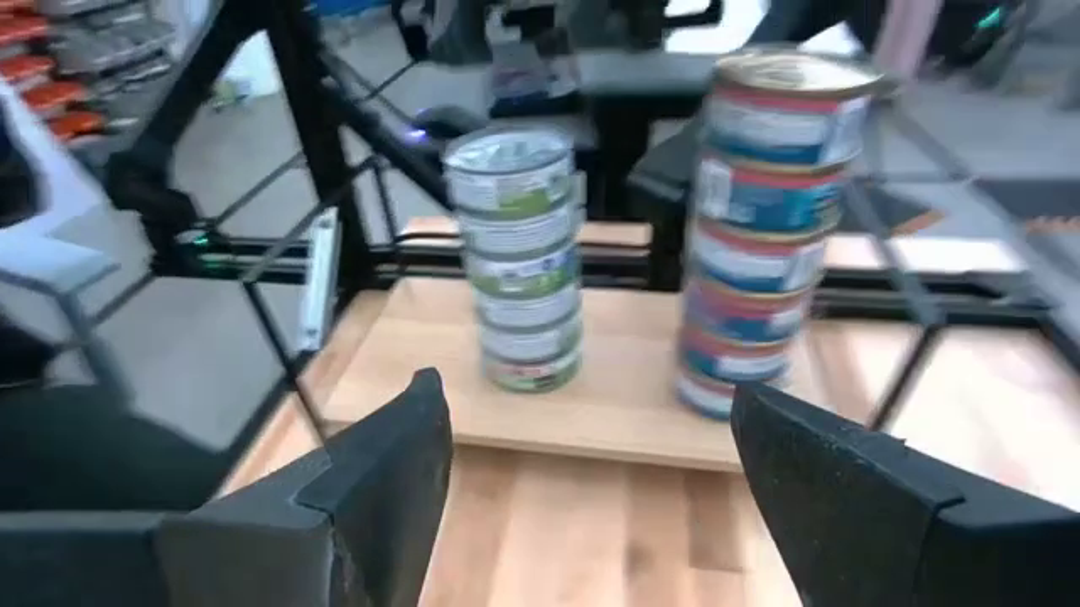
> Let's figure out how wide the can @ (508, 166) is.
3.2 inches.
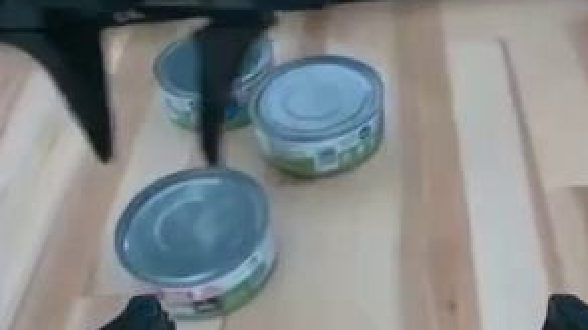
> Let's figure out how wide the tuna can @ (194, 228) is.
3.1 inches.
